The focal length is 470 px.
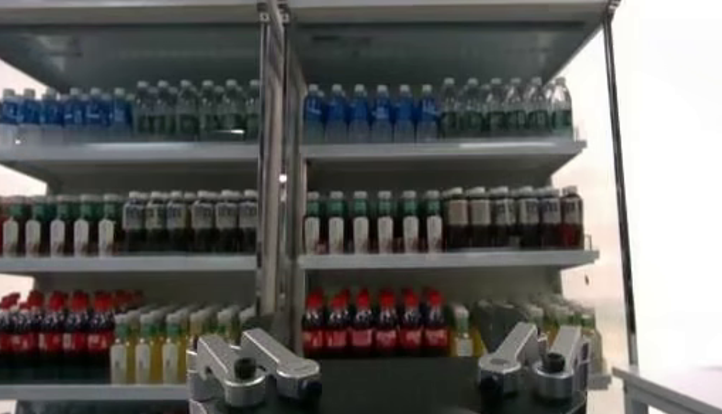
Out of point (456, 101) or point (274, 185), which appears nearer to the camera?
point (274, 185)

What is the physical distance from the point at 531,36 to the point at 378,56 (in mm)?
505

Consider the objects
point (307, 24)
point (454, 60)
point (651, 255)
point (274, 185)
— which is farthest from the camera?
point (651, 255)

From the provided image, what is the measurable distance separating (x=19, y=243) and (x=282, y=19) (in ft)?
3.413

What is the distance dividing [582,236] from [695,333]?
91.3 centimetres

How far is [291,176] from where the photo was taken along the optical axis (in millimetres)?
1382

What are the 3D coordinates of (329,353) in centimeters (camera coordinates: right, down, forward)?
(-8.9, 41.9, 134.0)

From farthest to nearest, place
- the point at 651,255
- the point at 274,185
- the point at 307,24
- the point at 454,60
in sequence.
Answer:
the point at 651,255 > the point at 454,60 > the point at 307,24 > the point at 274,185

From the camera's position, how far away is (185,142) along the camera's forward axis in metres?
1.509

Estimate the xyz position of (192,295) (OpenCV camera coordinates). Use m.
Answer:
(-0.598, 0.315, 1.676)

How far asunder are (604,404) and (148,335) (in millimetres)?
1583

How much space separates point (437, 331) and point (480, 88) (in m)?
0.771

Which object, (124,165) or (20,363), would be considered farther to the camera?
(124,165)

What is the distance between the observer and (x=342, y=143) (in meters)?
1.501

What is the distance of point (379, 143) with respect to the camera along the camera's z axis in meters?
1.490

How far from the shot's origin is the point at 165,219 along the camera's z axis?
1.429 m

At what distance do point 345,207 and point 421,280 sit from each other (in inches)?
17.08

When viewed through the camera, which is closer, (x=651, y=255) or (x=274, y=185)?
(x=274, y=185)

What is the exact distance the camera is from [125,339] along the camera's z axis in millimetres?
1357

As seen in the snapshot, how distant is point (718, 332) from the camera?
72.26 inches

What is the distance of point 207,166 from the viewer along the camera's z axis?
5.146 feet

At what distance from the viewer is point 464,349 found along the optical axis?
1321 millimetres

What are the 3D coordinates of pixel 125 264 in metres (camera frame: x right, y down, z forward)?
(-0.683, 0.167, 1.374)
